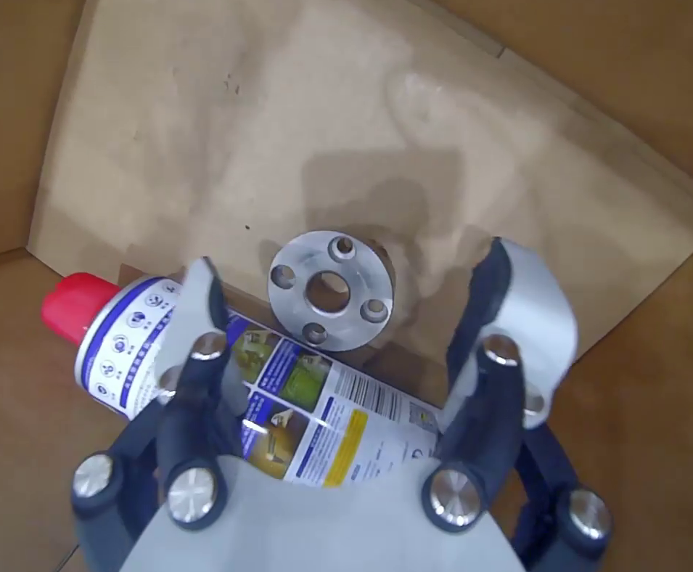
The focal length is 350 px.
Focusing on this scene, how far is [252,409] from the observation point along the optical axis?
0.438 ft

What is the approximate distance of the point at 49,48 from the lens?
5.63 inches

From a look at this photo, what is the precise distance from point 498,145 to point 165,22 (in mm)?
156

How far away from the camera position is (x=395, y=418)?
0.14m

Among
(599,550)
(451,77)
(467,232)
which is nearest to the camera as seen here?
(599,550)

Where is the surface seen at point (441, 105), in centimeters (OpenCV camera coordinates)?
(3.9, -7.3, 13.4)

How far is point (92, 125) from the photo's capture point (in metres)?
0.17

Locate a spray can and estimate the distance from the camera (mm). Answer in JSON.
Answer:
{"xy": [125, 337], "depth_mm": 138}

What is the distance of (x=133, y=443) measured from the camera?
0.08m

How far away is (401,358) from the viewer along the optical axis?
181 millimetres

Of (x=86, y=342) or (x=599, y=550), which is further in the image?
(x=86, y=342)

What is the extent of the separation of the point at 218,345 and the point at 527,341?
0.08 metres

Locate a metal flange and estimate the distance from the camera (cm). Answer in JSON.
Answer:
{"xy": [298, 305], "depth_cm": 15.6}

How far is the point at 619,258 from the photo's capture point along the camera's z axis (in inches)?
5.56

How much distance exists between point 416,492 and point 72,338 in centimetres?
16.6

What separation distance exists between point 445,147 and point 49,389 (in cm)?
21.1

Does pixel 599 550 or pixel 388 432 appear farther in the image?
pixel 388 432

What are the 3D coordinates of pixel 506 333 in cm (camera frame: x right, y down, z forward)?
(3.9, 1.2, 8.6)

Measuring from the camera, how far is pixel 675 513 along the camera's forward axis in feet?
0.31
